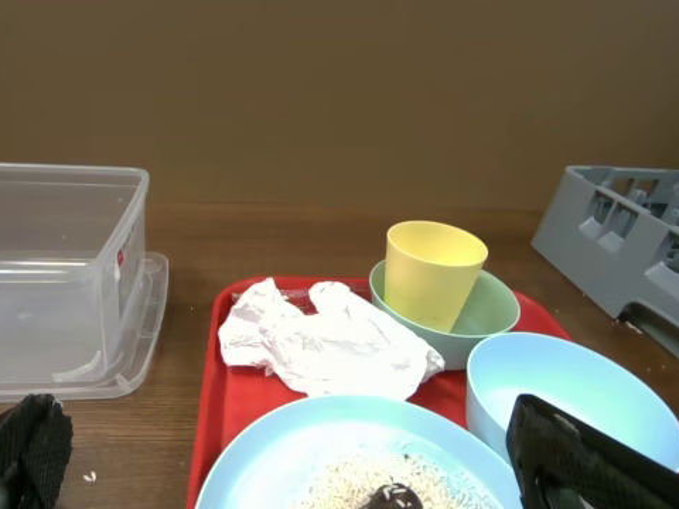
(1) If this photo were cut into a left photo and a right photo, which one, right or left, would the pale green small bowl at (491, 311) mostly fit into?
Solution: right
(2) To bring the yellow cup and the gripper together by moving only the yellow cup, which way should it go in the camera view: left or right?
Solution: left
